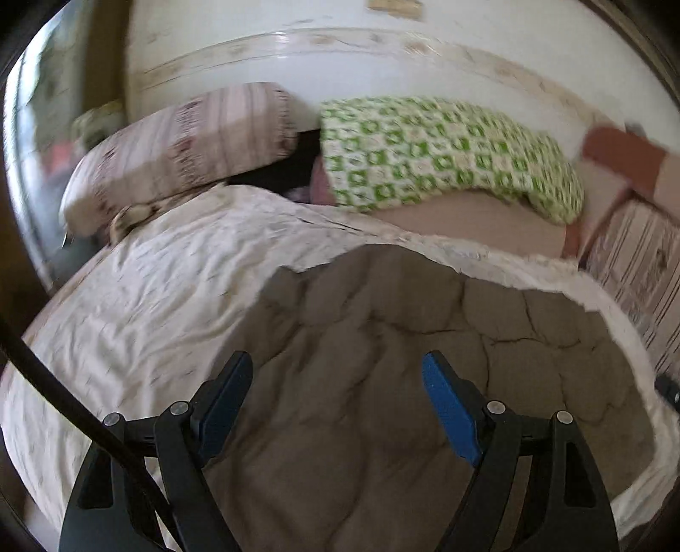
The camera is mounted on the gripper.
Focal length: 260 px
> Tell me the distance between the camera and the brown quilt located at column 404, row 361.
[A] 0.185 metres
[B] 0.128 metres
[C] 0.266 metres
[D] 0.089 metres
[A]
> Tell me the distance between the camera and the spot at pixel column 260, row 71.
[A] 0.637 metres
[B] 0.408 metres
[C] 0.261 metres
[A]
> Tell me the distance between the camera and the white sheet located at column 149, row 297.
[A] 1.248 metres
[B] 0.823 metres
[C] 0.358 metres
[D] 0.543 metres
[C]
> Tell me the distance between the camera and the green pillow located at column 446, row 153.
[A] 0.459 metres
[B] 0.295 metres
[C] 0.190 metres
[A]
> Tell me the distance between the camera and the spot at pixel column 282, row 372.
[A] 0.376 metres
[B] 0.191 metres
[B]
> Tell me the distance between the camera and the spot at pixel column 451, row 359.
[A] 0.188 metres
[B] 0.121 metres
[A]
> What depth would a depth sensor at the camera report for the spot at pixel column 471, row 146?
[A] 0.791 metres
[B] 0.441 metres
[B]
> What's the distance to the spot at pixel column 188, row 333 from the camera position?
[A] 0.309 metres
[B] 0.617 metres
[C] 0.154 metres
[A]
